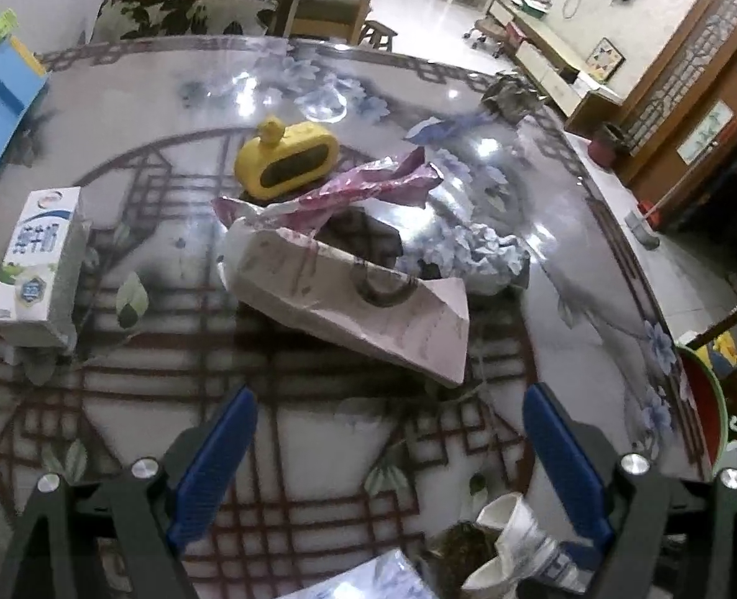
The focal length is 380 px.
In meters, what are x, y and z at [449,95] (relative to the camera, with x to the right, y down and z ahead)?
(0.109, -0.280, 0.464)

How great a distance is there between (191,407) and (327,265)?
11.9 centimetres

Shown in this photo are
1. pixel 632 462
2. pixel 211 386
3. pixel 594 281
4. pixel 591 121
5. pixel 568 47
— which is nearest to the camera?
pixel 632 462

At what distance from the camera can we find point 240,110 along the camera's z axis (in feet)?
1.133

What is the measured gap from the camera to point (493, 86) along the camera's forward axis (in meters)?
0.460

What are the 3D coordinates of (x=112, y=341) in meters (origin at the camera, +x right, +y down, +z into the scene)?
(-0.168, 0.029, 0.209)

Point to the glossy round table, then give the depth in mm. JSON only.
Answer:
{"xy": [581, 243], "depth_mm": 376}

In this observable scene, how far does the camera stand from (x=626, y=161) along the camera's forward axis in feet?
6.716

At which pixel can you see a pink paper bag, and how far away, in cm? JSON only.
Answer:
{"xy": [358, 299], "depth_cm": 21.1}

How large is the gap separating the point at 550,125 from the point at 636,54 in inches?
101.60

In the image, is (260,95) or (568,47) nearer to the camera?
(260,95)

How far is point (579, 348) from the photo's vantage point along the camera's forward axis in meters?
0.302

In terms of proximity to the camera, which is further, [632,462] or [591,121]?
[591,121]

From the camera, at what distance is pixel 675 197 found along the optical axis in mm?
1701

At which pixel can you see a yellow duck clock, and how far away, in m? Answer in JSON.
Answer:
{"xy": [286, 160], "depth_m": 0.273}

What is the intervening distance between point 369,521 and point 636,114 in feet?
9.463

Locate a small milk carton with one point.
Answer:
(38, 268)

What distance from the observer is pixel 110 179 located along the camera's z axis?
0.267 m

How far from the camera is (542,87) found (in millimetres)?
2431

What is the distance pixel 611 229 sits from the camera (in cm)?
41.2

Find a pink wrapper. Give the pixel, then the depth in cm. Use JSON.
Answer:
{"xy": [370, 181], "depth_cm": 26.0}

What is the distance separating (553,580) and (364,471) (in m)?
0.133
